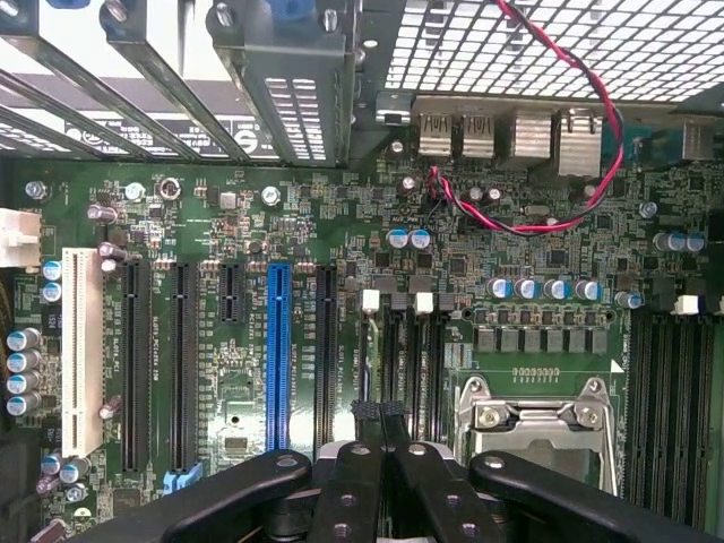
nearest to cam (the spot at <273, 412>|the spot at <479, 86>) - the spot at <479, 86>
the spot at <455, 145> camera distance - 7 inches
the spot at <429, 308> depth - 7 inches
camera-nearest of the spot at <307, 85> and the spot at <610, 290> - the spot at <307, 85>
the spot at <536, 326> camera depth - 8 inches
